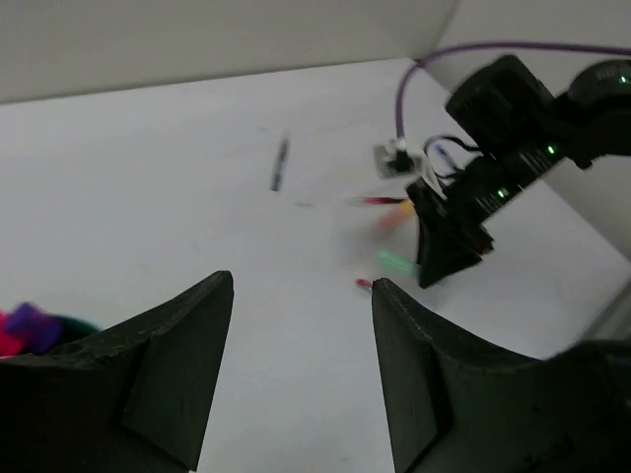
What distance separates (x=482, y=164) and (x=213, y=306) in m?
0.345

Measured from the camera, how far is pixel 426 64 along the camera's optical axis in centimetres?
101.5

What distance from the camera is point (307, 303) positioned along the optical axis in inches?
19.18

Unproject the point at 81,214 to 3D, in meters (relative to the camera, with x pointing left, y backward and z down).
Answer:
(0.284, -0.465, -0.031)

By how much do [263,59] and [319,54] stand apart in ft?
0.458

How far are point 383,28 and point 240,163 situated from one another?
0.515 meters

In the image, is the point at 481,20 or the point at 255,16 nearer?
the point at 255,16

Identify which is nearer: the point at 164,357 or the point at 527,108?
the point at 164,357

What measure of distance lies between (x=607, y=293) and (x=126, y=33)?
88.6 centimetres

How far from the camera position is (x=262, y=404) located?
402mm

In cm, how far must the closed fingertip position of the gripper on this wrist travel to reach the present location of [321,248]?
39.5

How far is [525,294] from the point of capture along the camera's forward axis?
611mm

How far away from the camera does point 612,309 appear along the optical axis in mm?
653

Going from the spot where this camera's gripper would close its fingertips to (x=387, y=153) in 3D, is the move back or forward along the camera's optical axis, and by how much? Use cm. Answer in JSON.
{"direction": "forward", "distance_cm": 23.4}

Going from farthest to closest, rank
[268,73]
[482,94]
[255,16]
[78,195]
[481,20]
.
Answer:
[481,20], [268,73], [255,16], [78,195], [482,94]

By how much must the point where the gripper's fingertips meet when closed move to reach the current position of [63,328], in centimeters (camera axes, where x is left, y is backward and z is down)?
(19.4, -15.5, 5.4)

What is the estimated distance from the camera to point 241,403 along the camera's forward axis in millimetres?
397

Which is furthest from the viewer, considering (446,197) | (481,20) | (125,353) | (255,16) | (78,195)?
(481,20)

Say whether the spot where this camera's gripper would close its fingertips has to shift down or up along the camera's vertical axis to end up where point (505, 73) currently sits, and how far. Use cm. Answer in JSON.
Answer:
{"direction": "up", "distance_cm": 16.4}

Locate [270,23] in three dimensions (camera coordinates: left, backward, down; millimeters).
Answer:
(79, -678, -383)

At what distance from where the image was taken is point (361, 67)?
88.2cm

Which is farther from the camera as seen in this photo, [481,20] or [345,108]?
[481,20]

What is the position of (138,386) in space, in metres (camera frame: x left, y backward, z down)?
(0.034, -0.074, 0.028)

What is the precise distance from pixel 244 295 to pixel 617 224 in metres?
0.785

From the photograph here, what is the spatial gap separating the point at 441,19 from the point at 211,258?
84.8cm

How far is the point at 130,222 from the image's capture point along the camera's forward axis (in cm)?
47.9

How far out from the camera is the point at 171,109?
61.5cm
